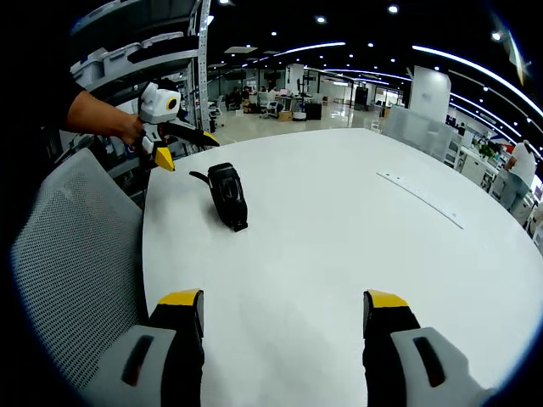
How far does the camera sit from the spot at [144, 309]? 0.174 metres.
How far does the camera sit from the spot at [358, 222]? 0.279 metres.
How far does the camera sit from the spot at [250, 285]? 0.200 metres.
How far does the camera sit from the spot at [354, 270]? 0.211 metres.
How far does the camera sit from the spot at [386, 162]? 0.471 metres.
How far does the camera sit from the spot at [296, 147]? 0.515 metres.
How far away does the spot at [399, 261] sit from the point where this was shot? 0.215 metres.
